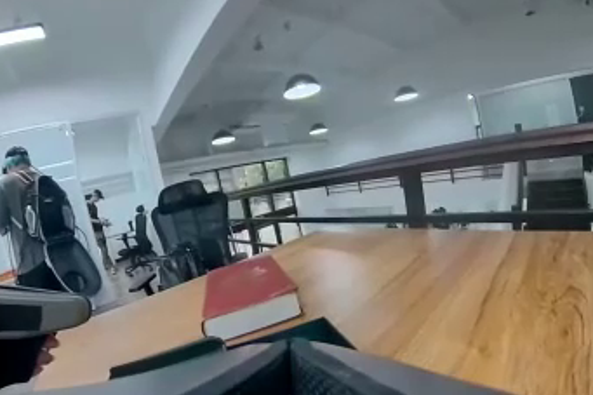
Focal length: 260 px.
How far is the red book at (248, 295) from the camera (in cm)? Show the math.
Actual span: about 15.9 cm
Edges: (204, 310), (290, 282)
Span in pixels = sqrt((290 - 204)^2 + (310 - 282)^2) = 90 px
Depth = focal length * actual span / span in pixels = 260 * 15.9 / 90 = 45.9 cm
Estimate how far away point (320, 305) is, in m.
0.46
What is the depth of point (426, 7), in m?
3.36
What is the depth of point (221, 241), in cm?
160.0
